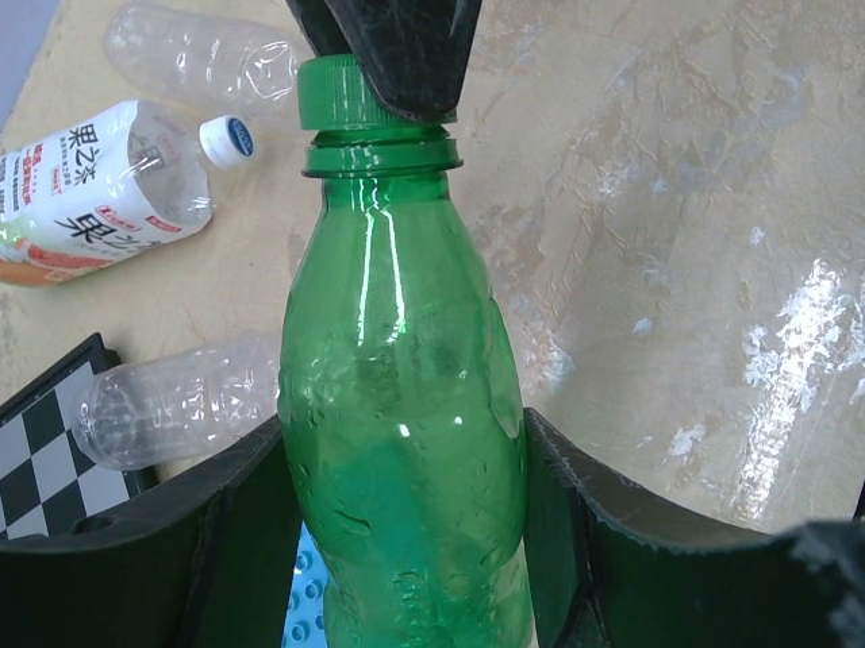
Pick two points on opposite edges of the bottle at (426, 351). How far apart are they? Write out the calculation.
True span ≈ 4.7 cm
Edges: (281, 356), (509, 349)
Apparent span = sqrt((509 - 281)^2 + (356 - 349)^2) = 228 px
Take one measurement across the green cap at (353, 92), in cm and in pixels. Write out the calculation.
True span ≈ 1.2 cm
Edges: (352, 55), (355, 128)
Apparent span = sqrt((355 - 352)^2 + (128 - 55)^2) = 73 px
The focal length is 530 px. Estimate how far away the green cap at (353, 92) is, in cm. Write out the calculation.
Distance = focal length * true span / apparent span = 530 * 1.2 / 73 = 8.7 cm
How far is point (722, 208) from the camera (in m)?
0.27
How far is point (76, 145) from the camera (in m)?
0.33
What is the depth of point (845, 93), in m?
0.26
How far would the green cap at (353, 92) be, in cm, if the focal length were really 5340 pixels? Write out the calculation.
Distance = focal length * true span / apparent span = 5340 * 1.2 / 73 = 87.8 cm
